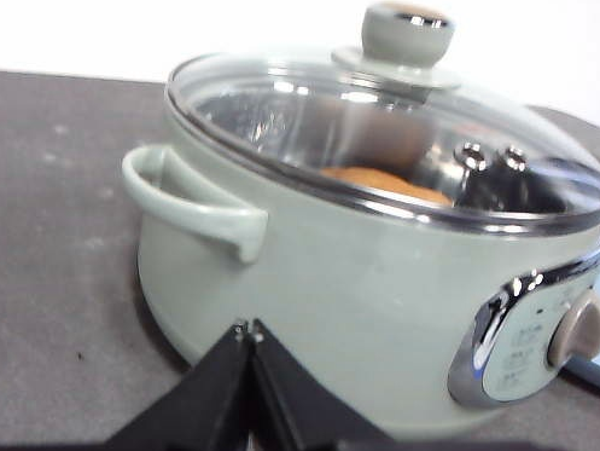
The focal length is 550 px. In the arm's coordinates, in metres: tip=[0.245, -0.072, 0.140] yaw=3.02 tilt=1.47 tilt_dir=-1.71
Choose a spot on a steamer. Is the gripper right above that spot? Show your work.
Steamer: pixel (336, 288)
Going straight down, the gripper lands: below the picture
Offset right in the picture ≈ 0.043 m
Offset up in the picture ≈ 0.080 m
Picture right, in the arm's axes = (cos(yaw), sin(yaw)) = (cos(3.02), sin(3.02)) = (-0.993, 0.121)
Picture up, in the arm's axes = (-sin(yaw), cos(yaw)) = (-0.121, -0.993)
Move = offset right × picture right + offset up × picture up = 0.043 × (-0.993, 0.121) + 0.080 × (-0.121, -0.993) = (-0.052, -0.074) m
New position = tip + move = (0.245, -0.072) + (-0.052, -0.074) = (0.193, -0.146) m
Distance to move = √((-0.052)² + (-0.074)²) = 0.090 m
Lined up (within 0.02 m)? 0.090 ≥ 0.02, so no
